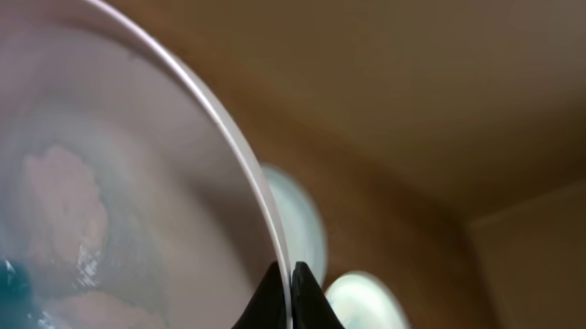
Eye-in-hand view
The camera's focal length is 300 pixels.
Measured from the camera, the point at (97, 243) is 0.121 m away.
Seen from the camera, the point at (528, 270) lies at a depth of 0.701 m.
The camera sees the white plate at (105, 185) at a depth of 0.111 m.
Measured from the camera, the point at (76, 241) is 0.123 m away.
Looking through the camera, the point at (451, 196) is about 0.803 m away.
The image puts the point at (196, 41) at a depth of 0.506 m.
